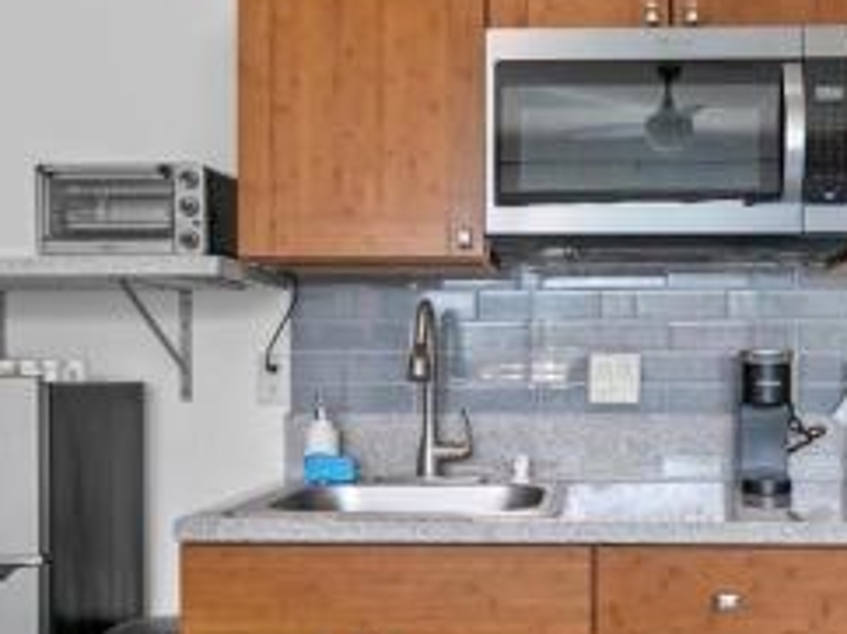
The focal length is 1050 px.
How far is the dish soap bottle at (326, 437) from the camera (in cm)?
246.7
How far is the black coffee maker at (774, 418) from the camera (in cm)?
237.3
